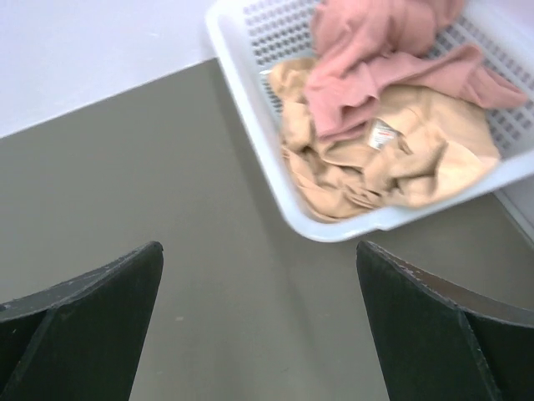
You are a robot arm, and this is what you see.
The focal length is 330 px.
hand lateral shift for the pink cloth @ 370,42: Right: 11 centimetres.
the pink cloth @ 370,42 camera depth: 35 centimetres.
